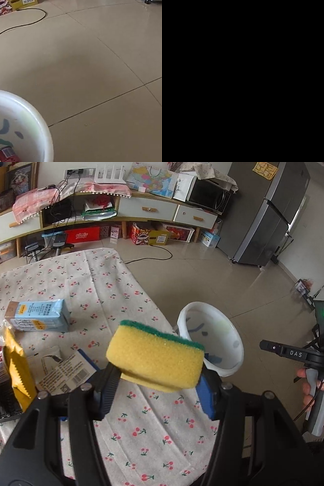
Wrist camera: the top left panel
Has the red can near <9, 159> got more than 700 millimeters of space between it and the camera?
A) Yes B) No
B) No
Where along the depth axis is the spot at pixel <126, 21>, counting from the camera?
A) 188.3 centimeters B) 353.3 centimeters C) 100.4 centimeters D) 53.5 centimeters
C) 100.4 centimeters
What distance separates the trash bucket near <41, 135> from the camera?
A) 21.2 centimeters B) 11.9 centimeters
A) 21.2 centimeters
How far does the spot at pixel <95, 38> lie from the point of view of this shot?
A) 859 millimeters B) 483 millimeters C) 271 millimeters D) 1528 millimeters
A) 859 millimeters
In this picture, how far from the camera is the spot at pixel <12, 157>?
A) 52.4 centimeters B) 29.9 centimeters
B) 29.9 centimeters
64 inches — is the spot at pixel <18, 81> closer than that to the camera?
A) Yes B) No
A) Yes
